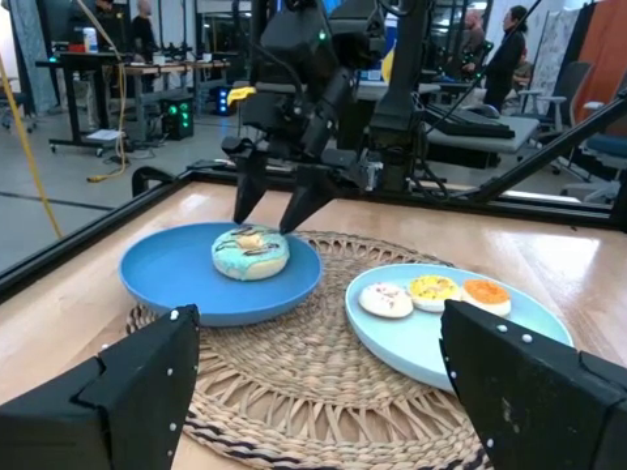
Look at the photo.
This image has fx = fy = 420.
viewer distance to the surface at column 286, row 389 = 30.7cm
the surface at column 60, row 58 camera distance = 324.1cm
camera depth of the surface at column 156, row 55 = 381.3cm
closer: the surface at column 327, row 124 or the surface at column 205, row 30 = the surface at column 327, row 124
